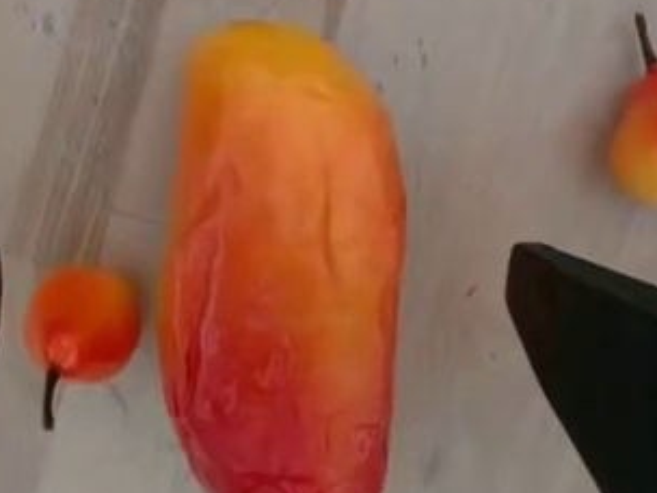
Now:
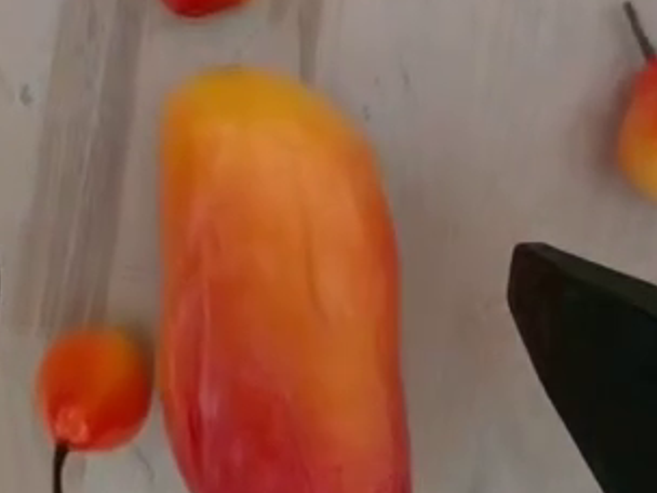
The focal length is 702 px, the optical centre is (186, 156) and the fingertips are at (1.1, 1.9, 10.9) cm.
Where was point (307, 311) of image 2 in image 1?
[318, 260]
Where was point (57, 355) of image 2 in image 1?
[51, 284]
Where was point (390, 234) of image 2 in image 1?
[402, 197]
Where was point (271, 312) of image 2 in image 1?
[282, 258]
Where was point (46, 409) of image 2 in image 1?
[39, 334]
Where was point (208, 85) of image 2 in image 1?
[241, 34]
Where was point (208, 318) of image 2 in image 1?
[220, 257]
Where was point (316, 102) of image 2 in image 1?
[344, 67]
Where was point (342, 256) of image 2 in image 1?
[358, 210]
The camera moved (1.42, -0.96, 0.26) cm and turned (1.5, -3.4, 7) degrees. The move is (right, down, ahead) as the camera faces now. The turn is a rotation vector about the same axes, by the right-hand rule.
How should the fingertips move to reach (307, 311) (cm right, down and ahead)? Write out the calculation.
Match in image 1: (318, 260)
Lens distortion: small
Without the rotation = (318, 260) rotated by (-1.5, 3.4, -7) degrees = (375, 261)
Shift in x = 375 - 307 = 68 px
Pixels from centre = 375 - 186 = 189 px
Depth = (focal length × move right - pixels from centre × move ahead) / shift = (702 × 1.42 - 189 × 0.26) / 68 = (996.84 - 49.14) / 68 = 947.7 / 68 = 13.9 cm
Right of the camera = (x - centre x) × depth / focal length = (307 - 186) × 13.9 / 702 = 2.4 cm
Down from the camera = (y - centre y) × depth / focal length = (311 - 156) × 13.9 / 702 = 3.1 cm
Offset = (right, down, depth) - fingertips = (2.4, 3.1, 13.9) - (1.1, 1.9, 10.9) = (1.3, 1.2, 3.0) cm
If I closed now, would that point be between the fingertips? no
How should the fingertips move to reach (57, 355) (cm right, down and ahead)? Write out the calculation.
Match in image 1: (51, 284)
Lens distortion: small
Without the rotation = (51, 284) rotated by (-1.5, 3.4, -7) degrees = (111, 315)
Shift in x = 111 - 57 = 54 px
Pixels from centre = 111 - 186 = -75 px
Depth = (focal length × move right - pixels from centre × move ahead) / shift = (702 × 1.42 - (-75) × 0.26) / 54 = (996.84 - (-19.5)) / 54 = 1016.34 / 54 = 18.8 cm
Right of the camera = (x - centre x) × depth / focal length = (57 - 186) × 18.8 / 702 = -3.5 cm
Down from the camera = (y - centre y) × depth / focal length = (355 - 156) × 18.8 / 702 = 5.3 cm
Offset = (right, down, depth) - fingertips = (-3.5, 5.3, 18.8) - (1.1, 1.9, 10.9) = (-4.6, 3.4, 7.9) cm
If I closed now, would that point be between the fingertips? no
